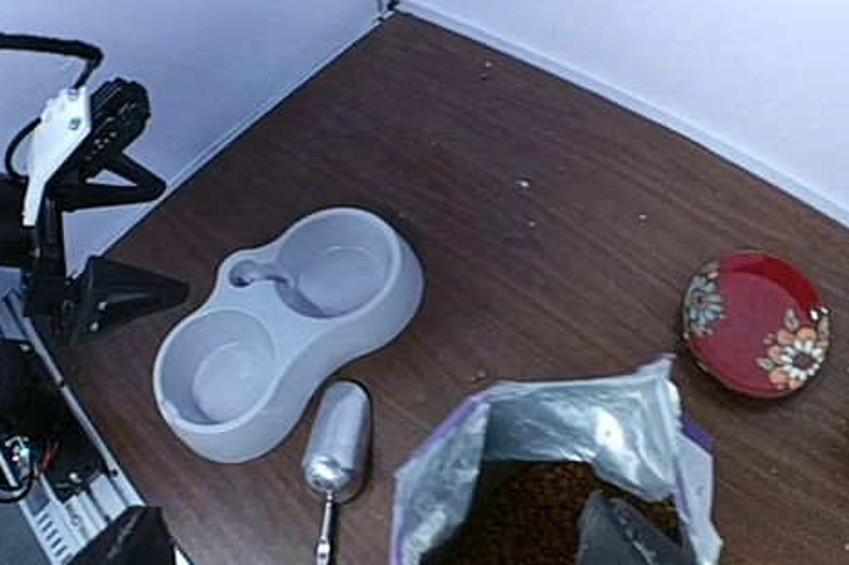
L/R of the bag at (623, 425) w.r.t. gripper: Right
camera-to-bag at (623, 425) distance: 264mm
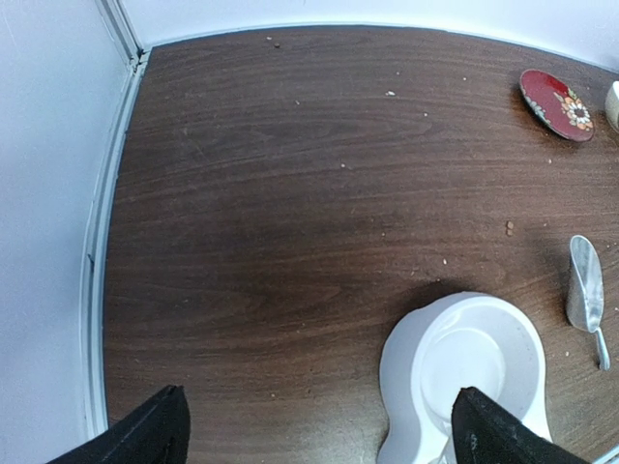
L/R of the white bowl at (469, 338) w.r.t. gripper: Right
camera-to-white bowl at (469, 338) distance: 284mm
